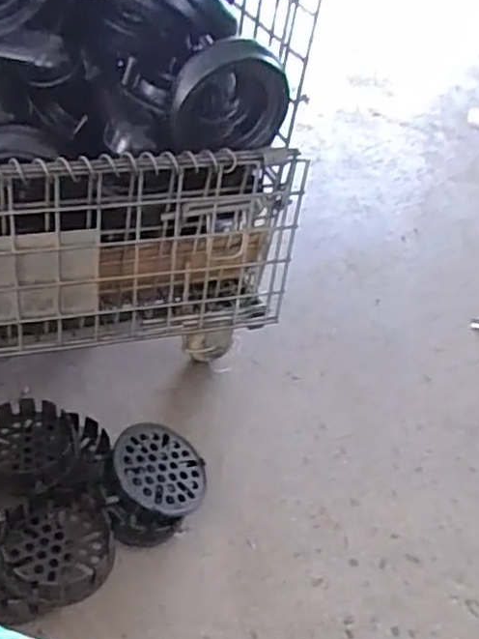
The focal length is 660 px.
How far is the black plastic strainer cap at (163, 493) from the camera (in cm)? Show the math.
Endpoints: (154, 423), (154, 546)
True size ≈ 16.3 cm
Size in pixels = 546 - 423 = 123 px
Depth = focal length × true size / size in pixels = 660 × 16.3 / 123 = 87.5 cm
